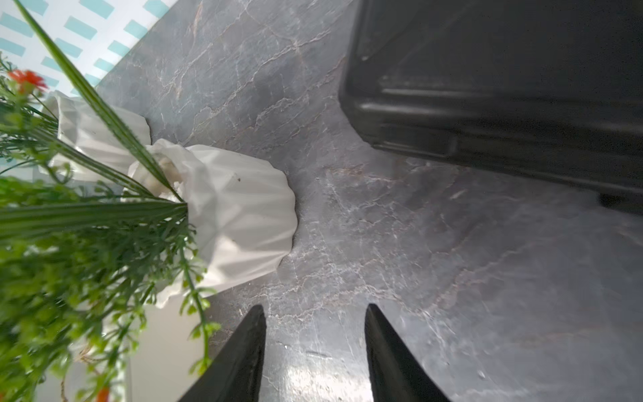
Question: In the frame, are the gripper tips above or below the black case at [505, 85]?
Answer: Below.

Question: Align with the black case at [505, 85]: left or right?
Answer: Right.

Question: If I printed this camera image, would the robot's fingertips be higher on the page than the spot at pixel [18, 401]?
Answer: Yes.

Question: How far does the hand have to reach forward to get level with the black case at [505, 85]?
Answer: ~7 mm.

